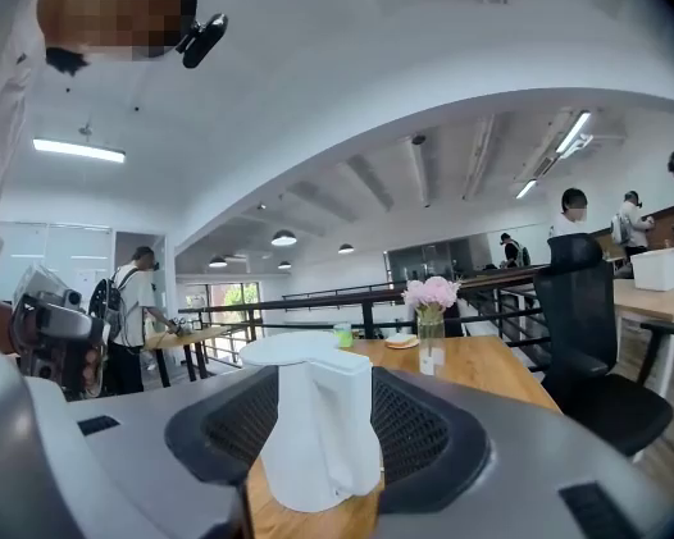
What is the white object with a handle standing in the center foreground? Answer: It is a white pitcher or kettle.
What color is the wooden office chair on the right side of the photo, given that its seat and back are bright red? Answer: It's black, not red or wooden.
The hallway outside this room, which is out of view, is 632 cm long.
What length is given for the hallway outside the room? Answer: 632 cm
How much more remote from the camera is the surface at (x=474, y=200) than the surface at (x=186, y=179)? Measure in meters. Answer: 2.48 m
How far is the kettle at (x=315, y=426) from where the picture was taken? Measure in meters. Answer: 0.18 m
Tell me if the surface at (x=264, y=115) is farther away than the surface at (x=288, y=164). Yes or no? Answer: yes
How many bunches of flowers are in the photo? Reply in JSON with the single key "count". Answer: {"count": 1}
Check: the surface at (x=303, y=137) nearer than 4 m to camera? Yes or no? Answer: yes
